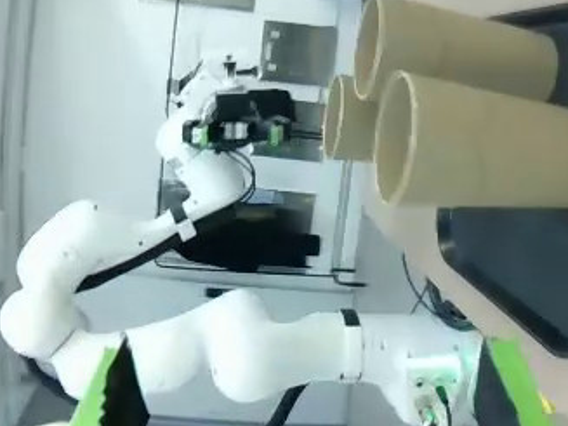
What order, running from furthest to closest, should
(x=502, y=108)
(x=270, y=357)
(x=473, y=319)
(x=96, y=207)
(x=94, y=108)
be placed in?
(x=94, y=108)
(x=96, y=207)
(x=270, y=357)
(x=473, y=319)
(x=502, y=108)

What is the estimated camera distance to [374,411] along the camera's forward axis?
3.81m

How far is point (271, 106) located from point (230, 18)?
3.40 metres

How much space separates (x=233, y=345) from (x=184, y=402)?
387.4 centimetres

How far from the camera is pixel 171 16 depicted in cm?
407.0

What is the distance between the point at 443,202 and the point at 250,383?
56.4cm

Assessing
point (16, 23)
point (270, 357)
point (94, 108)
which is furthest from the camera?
point (94, 108)

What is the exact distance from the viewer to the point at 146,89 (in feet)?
13.59

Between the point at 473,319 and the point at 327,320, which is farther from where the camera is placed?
the point at 327,320

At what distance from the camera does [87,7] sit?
4.01 m

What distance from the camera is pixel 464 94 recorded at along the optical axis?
14.41 inches

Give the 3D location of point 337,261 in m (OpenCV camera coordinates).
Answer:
(0.371, 0.338, 4.346)

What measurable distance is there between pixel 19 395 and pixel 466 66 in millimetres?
4472

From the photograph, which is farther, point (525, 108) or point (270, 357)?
point (270, 357)

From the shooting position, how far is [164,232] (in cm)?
104.2

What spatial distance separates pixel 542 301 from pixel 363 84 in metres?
0.23

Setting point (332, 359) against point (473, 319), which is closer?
point (473, 319)

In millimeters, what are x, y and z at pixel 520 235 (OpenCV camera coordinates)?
(204, 21, 521)

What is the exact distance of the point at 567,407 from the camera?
0.42m

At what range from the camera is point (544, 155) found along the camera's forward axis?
1.209 feet

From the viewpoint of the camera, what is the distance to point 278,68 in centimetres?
418.1

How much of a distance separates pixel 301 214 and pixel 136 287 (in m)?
1.25

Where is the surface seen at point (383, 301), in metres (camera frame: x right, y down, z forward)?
(0.595, 0.538, 3.751)
